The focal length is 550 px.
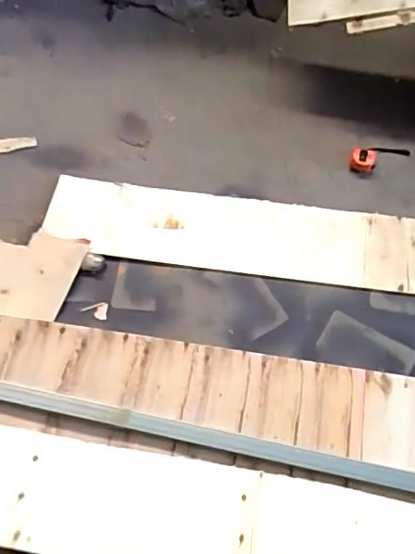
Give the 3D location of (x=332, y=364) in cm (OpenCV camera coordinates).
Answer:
(28.4, 20.0, 123.8)

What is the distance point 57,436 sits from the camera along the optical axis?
1.171 m

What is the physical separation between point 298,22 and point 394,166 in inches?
19.68

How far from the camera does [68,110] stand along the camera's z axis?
171.2 cm

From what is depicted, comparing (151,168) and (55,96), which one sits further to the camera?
(55,96)

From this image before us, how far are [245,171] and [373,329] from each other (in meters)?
0.565

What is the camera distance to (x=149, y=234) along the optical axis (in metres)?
1.434

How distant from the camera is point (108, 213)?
1.457 m

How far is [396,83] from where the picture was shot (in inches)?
68.94

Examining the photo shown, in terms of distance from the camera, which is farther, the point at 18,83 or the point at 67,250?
the point at 18,83

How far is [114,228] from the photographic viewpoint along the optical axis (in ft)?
4.696

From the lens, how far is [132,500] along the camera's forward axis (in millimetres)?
1062

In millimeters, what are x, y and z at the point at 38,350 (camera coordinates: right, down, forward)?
(-379, 167, 1258)

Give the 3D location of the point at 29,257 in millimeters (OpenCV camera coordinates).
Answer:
(-437, -48, 1380)

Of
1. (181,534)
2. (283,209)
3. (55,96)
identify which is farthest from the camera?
(55,96)

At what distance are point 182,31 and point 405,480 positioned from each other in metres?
1.621

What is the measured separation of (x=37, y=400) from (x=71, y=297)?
0.263 metres

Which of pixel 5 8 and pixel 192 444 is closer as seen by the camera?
pixel 192 444

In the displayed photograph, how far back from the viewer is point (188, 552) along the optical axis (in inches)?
38.53

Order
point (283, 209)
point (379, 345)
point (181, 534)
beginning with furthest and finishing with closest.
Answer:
1. point (283, 209)
2. point (379, 345)
3. point (181, 534)

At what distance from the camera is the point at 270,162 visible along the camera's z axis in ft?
5.112

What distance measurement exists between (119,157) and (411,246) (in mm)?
834

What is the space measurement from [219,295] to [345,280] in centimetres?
31.6
